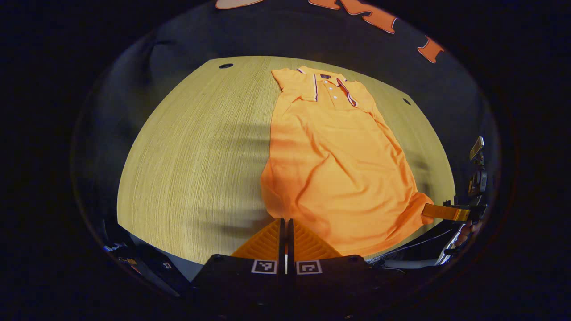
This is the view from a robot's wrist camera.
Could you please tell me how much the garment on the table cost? Sorry, the photo can't show its price.
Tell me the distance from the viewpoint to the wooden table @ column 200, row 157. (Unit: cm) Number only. 22.9
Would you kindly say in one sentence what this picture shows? It shows an orange short-sleeved garment laid out on a light wooden table in front of a gripper.
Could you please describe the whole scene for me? Seen through a wide, fisheye-style view, an orange collared shirt is spread out on a pale wooden table. The gripper's two orange fingers reach in from the bottom edge, with black-and-white square markers beside them. The surroundings are dark, with some orange lettering along the top and dark equipment at the right.
